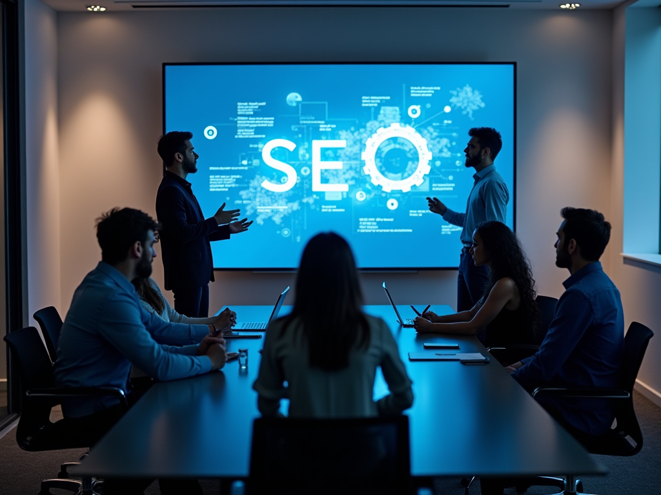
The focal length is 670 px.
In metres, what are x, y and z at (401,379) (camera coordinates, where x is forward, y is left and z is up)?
(1.90, -0.20, -0.38)

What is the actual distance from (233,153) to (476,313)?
286 cm

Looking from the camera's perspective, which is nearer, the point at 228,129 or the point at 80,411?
the point at 80,411

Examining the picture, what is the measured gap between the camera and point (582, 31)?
5664mm

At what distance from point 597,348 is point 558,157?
329cm

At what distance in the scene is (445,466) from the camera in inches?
69.9

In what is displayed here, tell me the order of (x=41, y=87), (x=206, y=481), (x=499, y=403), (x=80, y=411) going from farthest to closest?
(x=41, y=87) → (x=206, y=481) → (x=80, y=411) → (x=499, y=403)

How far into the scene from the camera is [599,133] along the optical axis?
573cm

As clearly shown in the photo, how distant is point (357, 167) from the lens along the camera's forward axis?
5652 mm

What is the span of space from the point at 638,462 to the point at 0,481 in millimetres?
3531

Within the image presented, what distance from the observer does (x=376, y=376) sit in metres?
2.71

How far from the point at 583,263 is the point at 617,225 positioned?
2933 millimetres

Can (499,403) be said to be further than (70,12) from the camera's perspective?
No

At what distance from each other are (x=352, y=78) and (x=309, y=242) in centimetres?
403

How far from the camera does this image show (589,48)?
567 cm

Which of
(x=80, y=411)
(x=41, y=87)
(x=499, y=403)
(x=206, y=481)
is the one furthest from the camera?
(x=41, y=87)

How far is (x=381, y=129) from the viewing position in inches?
222

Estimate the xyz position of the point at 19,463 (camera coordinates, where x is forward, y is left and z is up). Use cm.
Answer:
(383, 179, -125)

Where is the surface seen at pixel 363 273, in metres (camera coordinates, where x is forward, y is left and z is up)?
(5.84, -0.29, -0.23)

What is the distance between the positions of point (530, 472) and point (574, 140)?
458cm

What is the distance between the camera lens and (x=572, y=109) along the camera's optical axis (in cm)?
571

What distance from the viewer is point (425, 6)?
557 cm
